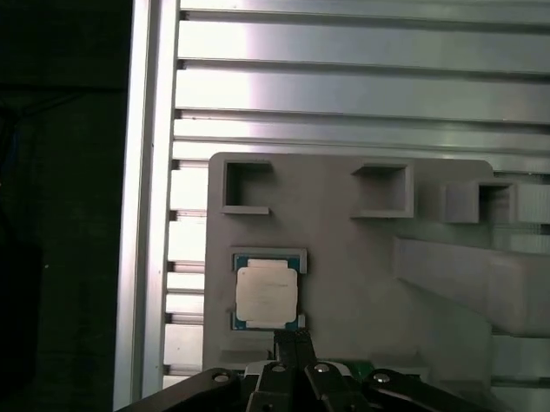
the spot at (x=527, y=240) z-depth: 26.9 cm
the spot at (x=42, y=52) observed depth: 112.8 cm
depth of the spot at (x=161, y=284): 26.6 cm
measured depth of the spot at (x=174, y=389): 9.7 cm
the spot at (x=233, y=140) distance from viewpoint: 27.2 cm
